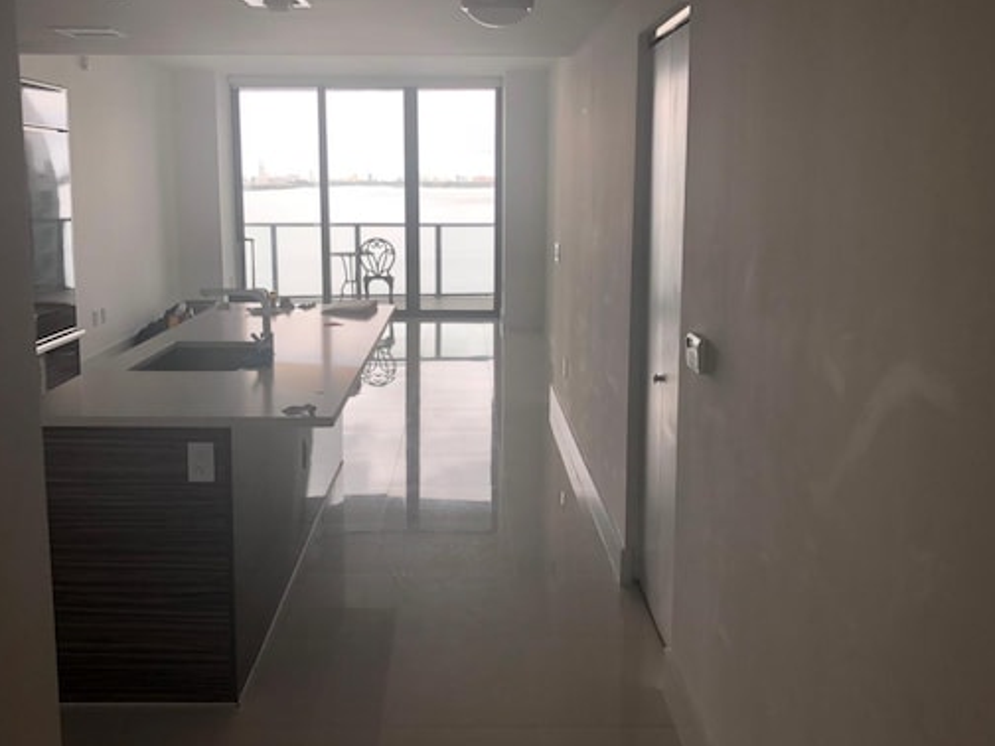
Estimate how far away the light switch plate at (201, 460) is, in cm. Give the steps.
Edges: (200, 442), (200, 483)
Physical size ≈ 12.0 cm
Apparent size = 483 - 442 = 41 px
Focal length ≈ 1000 px
Depth = focal length × physical size / apparent size = 1000 × 12.0 / 41 = 292.7 cm
